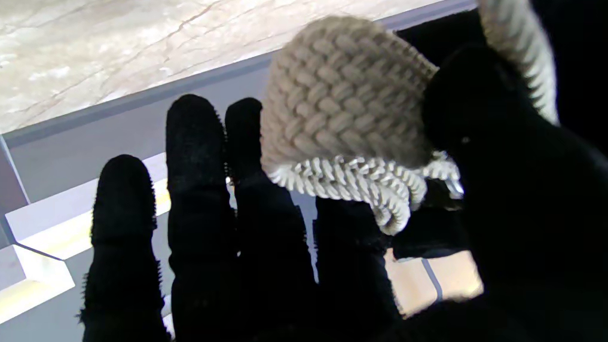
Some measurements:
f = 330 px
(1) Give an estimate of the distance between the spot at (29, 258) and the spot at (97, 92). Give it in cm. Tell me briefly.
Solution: approx 18.8 centimetres
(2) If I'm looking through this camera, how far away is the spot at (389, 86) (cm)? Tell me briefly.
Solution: Looks like 7.9 centimetres.
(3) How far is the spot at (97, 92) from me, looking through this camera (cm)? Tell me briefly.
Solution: I'd say 34.3 centimetres.
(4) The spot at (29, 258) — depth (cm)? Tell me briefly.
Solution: The spot at (29, 258) sits about 31.5 centimetres away.
